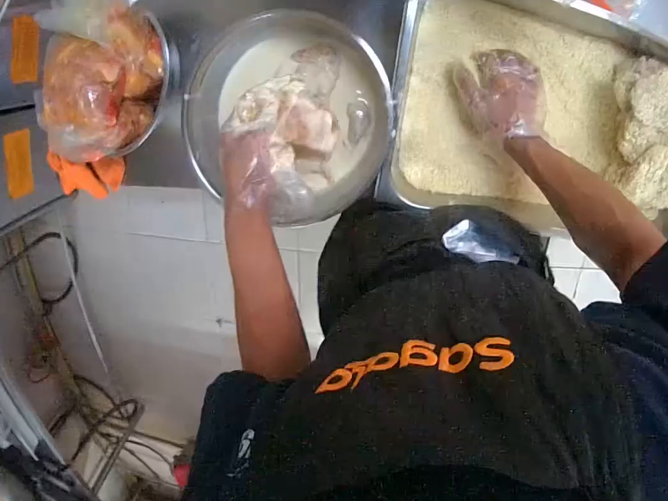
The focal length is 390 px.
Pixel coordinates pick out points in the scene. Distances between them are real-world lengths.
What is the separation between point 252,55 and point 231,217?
0.839ft

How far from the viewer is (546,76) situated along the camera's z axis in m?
0.47

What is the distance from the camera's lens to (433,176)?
1.740 ft

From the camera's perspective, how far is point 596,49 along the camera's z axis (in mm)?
430

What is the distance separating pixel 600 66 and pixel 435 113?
28.1cm

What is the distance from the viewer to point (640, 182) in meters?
0.42

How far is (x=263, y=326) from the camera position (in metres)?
0.42

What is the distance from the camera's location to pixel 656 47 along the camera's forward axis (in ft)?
1.26

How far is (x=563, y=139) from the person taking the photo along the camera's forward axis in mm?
503

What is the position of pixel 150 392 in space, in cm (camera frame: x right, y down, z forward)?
(-112.8, 86.0, 206.3)

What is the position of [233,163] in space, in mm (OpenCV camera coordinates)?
(-107, -90, 395)

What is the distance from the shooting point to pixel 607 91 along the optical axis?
450 mm

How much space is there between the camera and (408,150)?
0.52 m

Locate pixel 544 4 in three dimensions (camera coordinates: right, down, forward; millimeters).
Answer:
(286, -347, 408)

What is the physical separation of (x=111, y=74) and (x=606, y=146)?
2.448 ft
